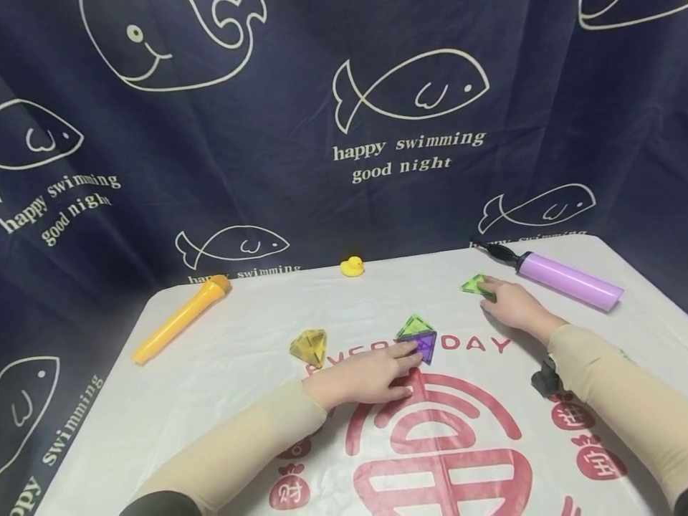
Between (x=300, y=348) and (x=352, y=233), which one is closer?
(x=300, y=348)

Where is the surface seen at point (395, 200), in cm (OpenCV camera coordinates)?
(10.1, -12.4, 65.6)

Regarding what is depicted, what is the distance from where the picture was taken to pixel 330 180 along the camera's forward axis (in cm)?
60.2

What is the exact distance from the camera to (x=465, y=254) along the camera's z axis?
0.72m

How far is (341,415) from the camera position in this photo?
0.49 m

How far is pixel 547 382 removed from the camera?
1.501 ft

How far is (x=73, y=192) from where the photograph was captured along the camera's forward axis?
1.976ft

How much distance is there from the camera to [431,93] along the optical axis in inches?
20.01

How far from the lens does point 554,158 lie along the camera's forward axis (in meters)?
0.59

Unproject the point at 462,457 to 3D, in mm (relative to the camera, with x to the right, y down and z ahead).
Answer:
(152, 284, 432)

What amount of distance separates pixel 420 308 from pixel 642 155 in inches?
19.07

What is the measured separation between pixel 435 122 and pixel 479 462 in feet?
1.79

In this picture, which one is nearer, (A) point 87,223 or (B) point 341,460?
(B) point 341,460

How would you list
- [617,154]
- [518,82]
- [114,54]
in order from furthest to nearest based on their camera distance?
1. [617,154]
2. [518,82]
3. [114,54]

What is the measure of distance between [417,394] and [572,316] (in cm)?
29.9

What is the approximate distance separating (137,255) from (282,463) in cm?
52.8

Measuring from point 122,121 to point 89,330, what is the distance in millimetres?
403

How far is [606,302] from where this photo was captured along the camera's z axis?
22.13 inches

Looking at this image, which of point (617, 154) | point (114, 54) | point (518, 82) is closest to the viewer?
point (114, 54)

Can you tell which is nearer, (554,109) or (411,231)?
(554,109)

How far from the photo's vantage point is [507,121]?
0.54 meters

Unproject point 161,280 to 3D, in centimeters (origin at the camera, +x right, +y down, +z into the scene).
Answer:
(-40.5, 5.6, 74.9)

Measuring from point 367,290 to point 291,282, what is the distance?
171mm
